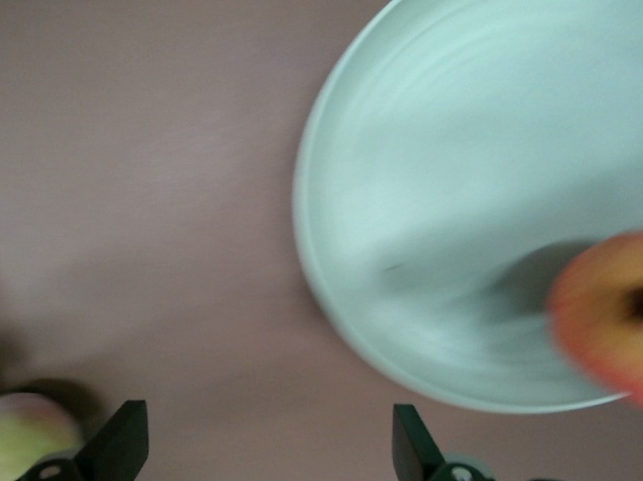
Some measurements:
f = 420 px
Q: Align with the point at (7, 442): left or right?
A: left
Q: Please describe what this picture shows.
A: The picture shows a pale green round plate on a brownish surface, with a red and yellow fruit at the right edge, another partly visible greenish and reddish round object at the lower left, and two black gripper fingers at the bottom.
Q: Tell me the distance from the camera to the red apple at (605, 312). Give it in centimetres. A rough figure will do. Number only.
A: 17
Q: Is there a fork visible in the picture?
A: No, there is no fork visible in the picture.
